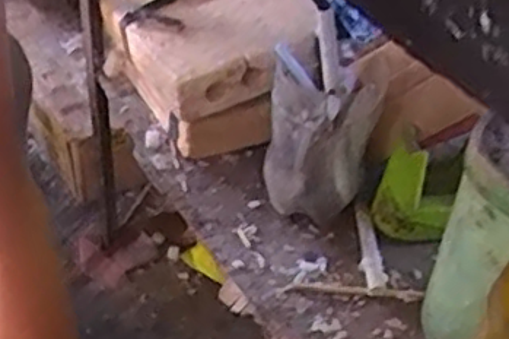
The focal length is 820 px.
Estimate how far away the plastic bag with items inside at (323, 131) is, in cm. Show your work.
Edge pixels: (330, 10), (309, 221)
Physical size ≈ 18.7 cm
Apparent size = √((330 - 309)² + (221 - 10)²) = 212 px
Distance = focal length × physical size / apparent size = 820 × 18.7 / 212 = 72.3 cm
